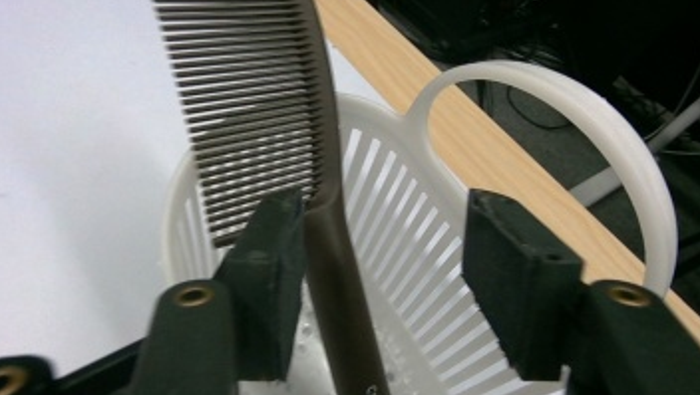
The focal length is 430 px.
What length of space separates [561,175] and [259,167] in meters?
1.39

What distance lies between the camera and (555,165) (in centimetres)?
135.0

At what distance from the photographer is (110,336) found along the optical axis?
17.6cm

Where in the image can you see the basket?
(406, 259)

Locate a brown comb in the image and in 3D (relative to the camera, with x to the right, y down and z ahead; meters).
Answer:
(257, 88), at (-0.024, -0.029, 0.114)

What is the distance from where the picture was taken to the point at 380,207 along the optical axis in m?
0.18

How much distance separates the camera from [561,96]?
0.332ft

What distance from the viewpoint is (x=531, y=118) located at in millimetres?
1465

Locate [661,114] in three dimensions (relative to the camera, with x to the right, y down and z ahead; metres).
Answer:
(1.089, -0.292, 1.502)

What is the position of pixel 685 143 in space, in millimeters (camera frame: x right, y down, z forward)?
(1115, -179, 1428)

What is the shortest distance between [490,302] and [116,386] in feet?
0.23

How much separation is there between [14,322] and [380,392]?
5.85 inches

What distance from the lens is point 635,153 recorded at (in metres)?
0.10

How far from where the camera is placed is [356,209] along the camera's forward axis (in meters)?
0.18

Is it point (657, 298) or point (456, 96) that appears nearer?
point (657, 298)

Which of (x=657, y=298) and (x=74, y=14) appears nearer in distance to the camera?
(x=657, y=298)

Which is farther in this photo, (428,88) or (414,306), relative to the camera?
(414,306)

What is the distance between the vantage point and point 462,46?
1.53 m

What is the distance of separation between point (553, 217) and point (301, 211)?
265mm
